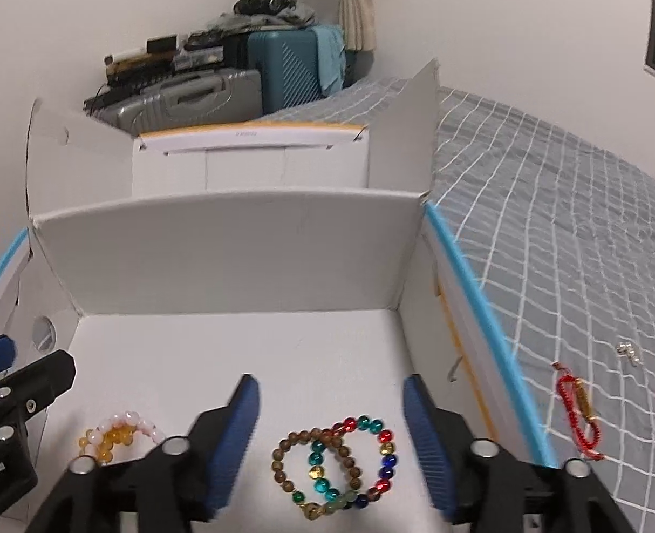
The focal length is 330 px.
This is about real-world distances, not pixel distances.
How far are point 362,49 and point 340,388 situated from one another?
115.5cm

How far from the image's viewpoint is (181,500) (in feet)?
0.185

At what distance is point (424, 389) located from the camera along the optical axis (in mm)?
100

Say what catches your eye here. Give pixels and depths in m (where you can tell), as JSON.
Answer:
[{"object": "multicoloured bead bracelet", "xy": [383, 469]}, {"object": "white cardboard box", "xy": [239, 251], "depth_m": 0.252}, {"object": "brown wooden bead bracelet", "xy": [284, 467]}]

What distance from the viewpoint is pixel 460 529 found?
0.155m

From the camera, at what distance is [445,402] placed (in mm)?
192

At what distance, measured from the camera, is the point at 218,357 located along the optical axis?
259mm

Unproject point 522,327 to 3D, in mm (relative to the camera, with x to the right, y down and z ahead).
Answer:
(198, 58, 293)

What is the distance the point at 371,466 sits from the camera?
196mm

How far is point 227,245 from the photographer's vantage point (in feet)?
0.812

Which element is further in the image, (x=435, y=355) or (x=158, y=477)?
(x=435, y=355)

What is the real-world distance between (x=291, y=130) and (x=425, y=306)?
32.2cm

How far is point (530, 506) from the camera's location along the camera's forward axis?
5.3 cm

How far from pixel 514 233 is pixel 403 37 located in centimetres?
95.7

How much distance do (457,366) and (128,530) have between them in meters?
0.247

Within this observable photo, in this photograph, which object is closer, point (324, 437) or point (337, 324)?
point (324, 437)

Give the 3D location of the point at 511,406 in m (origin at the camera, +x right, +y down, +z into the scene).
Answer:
(0.081, 0.059, 0.120)

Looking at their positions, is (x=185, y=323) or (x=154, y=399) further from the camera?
(x=185, y=323)
